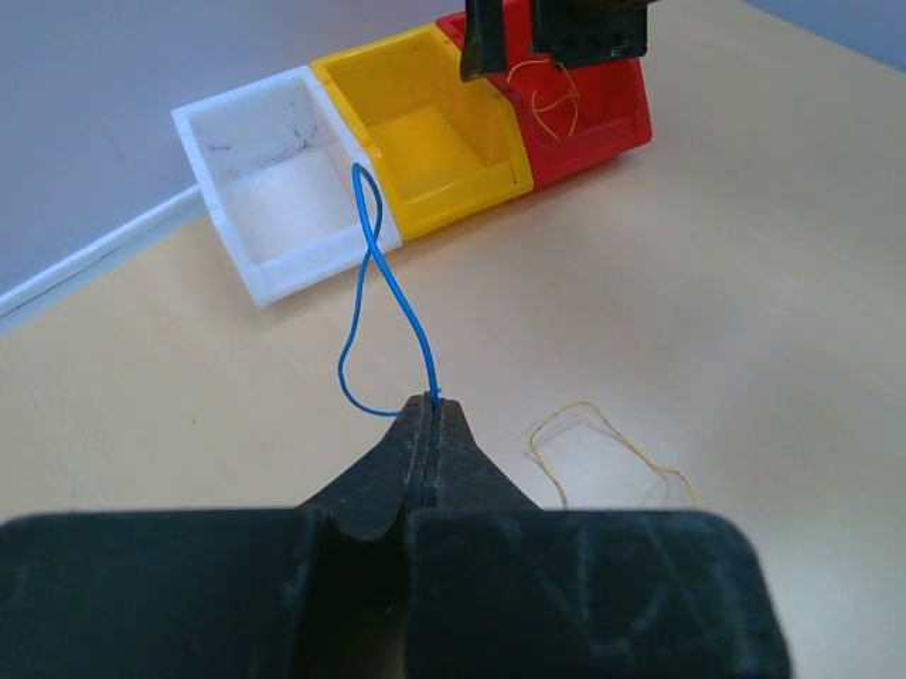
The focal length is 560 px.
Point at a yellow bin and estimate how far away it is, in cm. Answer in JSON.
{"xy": [439, 135], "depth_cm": 52.5}
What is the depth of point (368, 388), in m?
0.400
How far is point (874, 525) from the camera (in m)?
0.338
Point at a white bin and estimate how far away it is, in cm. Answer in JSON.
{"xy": [272, 152], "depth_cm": 50.8}
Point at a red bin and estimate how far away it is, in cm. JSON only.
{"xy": [596, 135], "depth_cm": 45.3}
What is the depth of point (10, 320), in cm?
45.5
